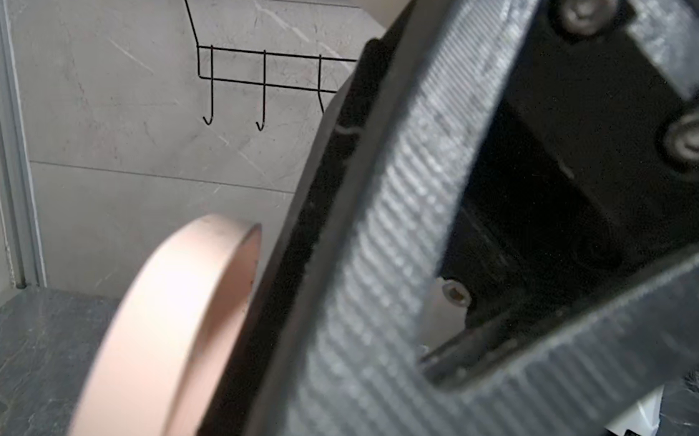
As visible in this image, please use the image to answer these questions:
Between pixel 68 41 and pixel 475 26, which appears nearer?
pixel 475 26

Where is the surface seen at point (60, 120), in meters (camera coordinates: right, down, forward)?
(-0.440, -0.140, 0.702)

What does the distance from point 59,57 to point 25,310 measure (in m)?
0.35

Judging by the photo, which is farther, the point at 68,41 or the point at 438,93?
the point at 68,41

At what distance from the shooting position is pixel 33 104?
69.5 cm

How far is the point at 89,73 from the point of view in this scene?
26.47 inches

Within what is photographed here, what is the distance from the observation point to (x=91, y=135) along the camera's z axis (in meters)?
0.71

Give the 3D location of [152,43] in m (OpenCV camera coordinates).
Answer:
(-0.278, -0.229, 0.649)

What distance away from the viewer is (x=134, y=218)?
755 millimetres

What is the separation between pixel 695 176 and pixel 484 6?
36 millimetres

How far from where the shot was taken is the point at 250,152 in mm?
698

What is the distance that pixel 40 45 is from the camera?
661mm

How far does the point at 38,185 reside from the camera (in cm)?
74.5

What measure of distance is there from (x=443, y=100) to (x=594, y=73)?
0.085ft

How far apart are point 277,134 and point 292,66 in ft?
0.31

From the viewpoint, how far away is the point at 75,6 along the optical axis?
638 mm

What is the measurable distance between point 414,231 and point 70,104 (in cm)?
78.7

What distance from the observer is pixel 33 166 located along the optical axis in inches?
28.86

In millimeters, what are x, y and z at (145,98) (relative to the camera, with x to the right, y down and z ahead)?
(-299, -165, 679)
